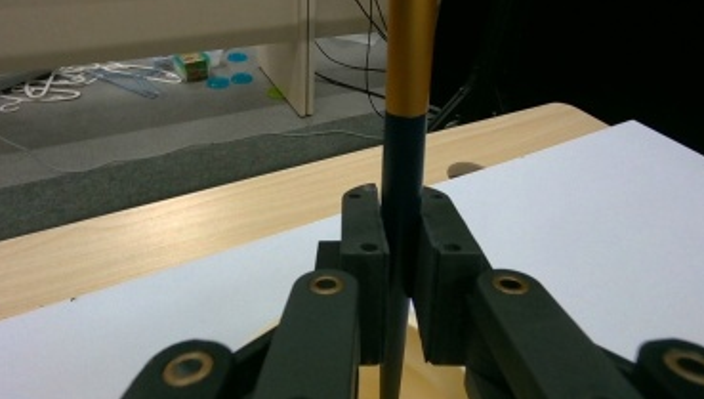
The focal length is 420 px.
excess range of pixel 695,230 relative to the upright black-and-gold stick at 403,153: 27.2 centimetres.
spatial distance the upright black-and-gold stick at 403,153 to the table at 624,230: 35.0 centimetres.
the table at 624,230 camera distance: 35.3 centimetres.
